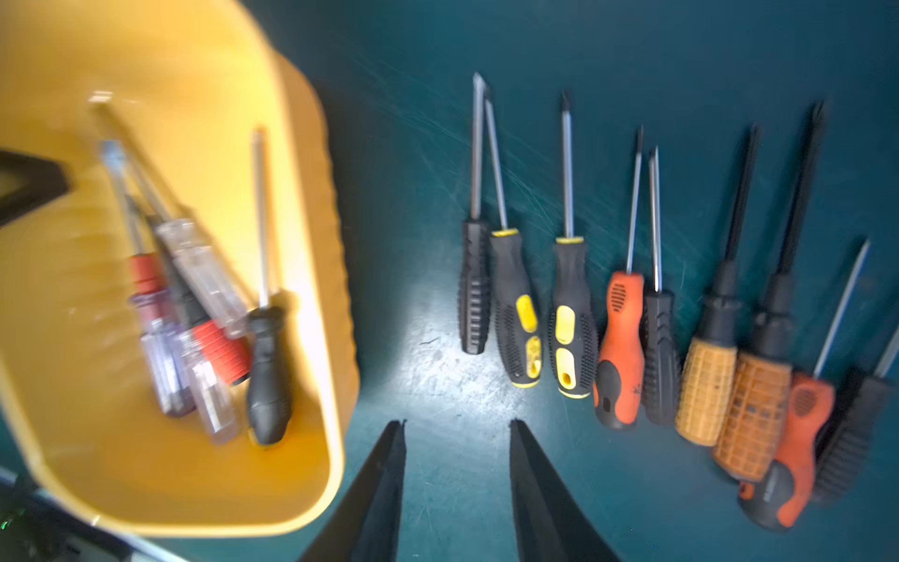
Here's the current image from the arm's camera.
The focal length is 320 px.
Prompt: please estimate depth for the black-handled screwdriver @ (269, 410)
No need to be exact.
Response: Roughly 193 millimeters from the viewpoint.

Prompt: how much up/down does the arm need to go, in the gripper's frame, to face the long screwdriver @ (772, 508) straight on
No need to be exact.
Response: The long screwdriver @ (772, 508) is 95 millimeters down.

Prompt: Tell me the along-axis distance from the gripper's tips to the long screwdriver @ (772, 508). No need to be exact.
Response: Close to 38 millimeters.

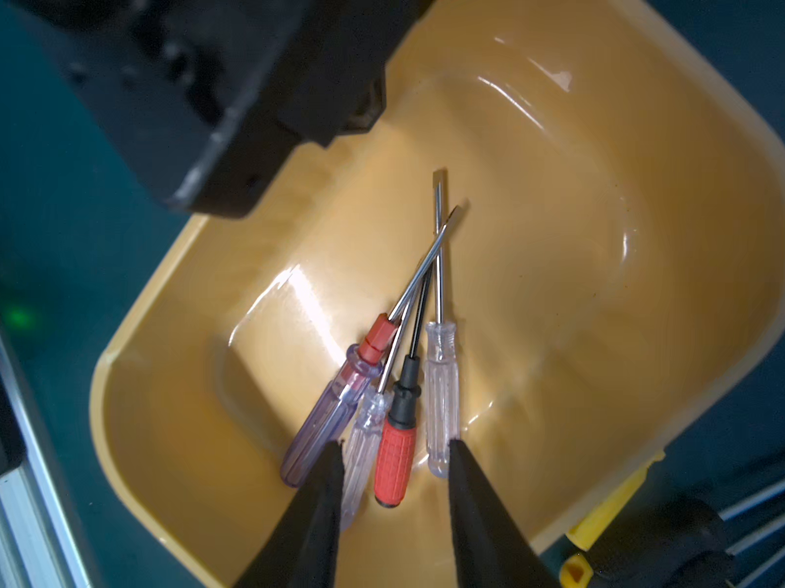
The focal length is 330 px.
Prompt: please estimate depth for the long screwdriver @ (333, 409)
No need to be exact.
Response: Roughly 175 millimeters from the viewpoint.

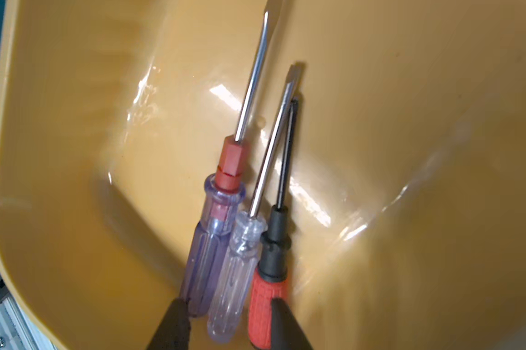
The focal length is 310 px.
Prompt: please estimate depth for the screwdriver @ (223, 187)
No need to be exact.
Response: Roughly 151 millimeters from the viewpoint.

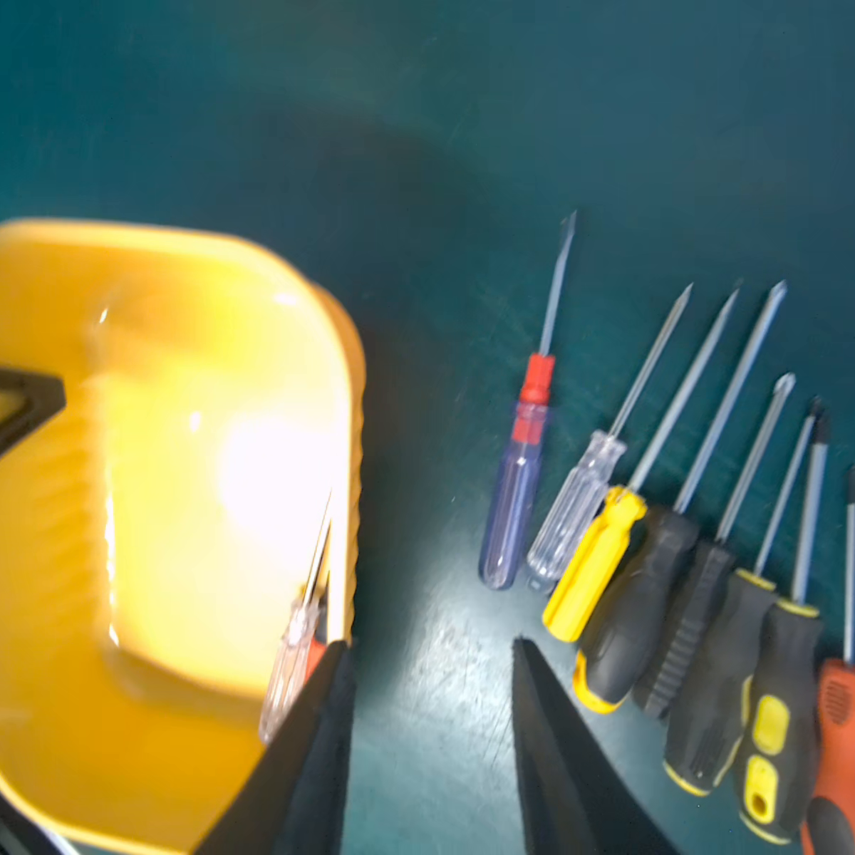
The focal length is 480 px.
Prompt: please estimate depth for the orange screwdriver @ (846, 814)
No need to be exact.
Response: Roughly 181 millimeters from the viewpoint.

